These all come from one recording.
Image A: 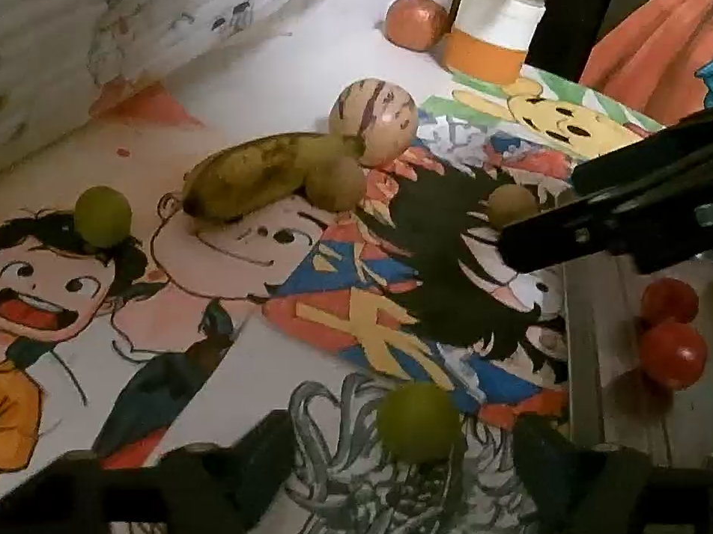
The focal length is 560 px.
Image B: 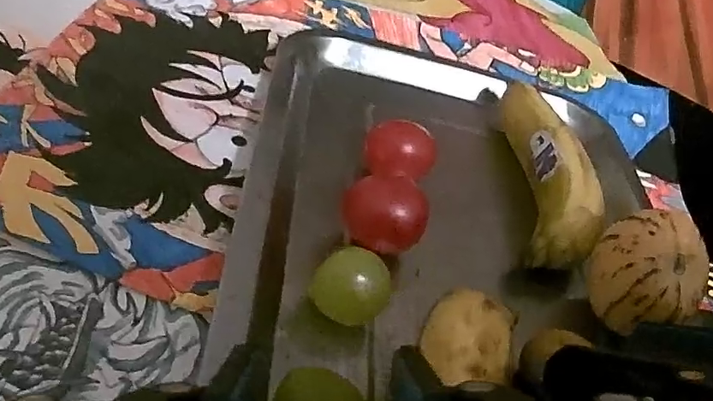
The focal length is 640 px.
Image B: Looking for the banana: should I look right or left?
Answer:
right
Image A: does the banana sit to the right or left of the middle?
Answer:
left
